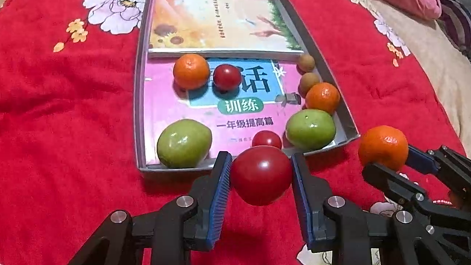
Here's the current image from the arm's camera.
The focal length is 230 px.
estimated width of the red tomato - 3.2 cm
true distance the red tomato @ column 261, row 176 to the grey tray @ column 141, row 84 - 17.0 cm
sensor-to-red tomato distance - 10.2 cm
